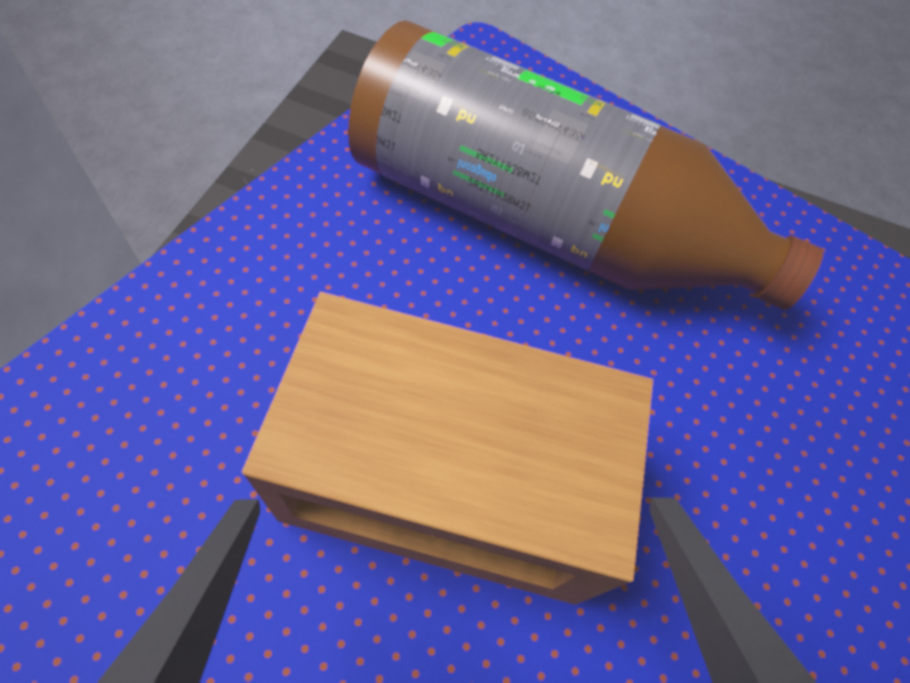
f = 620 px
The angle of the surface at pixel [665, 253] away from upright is 19°.
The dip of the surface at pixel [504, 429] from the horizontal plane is 0°.
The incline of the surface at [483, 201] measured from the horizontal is 90°.
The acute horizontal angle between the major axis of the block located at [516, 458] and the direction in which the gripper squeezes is 14°.
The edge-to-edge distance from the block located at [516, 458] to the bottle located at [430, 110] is 6 centimeters.
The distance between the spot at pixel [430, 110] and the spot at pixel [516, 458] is 15 centimeters.
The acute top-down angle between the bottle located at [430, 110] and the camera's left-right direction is 28°.
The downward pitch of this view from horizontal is 61°.
